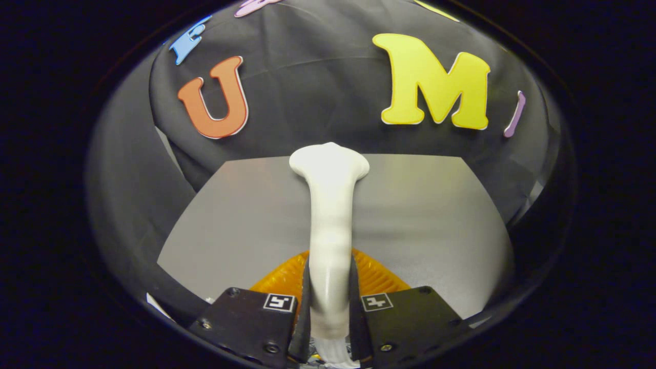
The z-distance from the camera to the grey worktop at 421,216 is 16 cm.
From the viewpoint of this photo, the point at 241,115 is 34 cm away.
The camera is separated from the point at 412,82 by 26 cm.
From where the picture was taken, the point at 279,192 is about 20 cm away.
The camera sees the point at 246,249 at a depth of 14 cm.
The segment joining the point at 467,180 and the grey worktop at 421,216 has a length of 14 cm.
